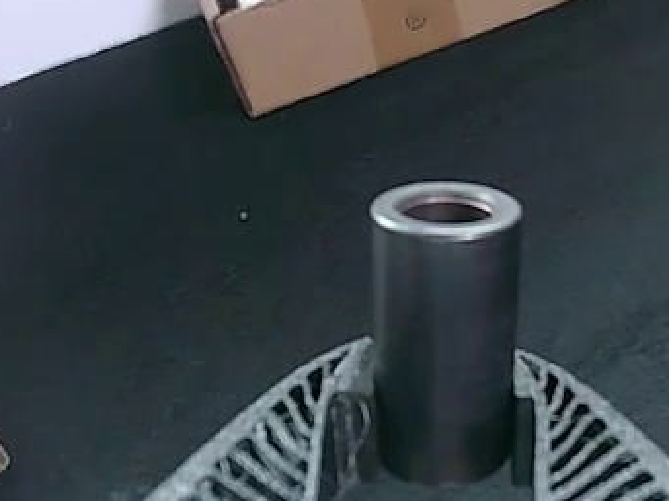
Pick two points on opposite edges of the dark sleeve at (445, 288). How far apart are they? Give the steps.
Physical span: about 4.3 cm
Endpoints: (445, 182), (445, 484)
Span in the image = 484 - 182 = 302 px
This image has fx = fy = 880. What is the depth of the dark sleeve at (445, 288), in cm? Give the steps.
Depth = focal length * physical span / span in the image = 880 * 4.3 / 302 = 12.5 cm
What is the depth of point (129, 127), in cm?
40.3
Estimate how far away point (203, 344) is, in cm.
30.5
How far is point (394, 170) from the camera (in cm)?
35.0
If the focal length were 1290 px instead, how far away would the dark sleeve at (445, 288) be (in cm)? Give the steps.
Depth = focal length * physical span / span in the image = 1290 * 4.3 / 302 = 18.4 cm
